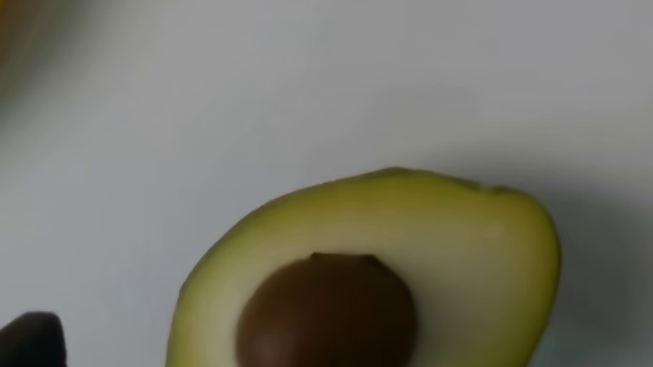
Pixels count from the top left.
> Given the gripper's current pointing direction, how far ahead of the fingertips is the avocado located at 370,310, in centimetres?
2.3cm
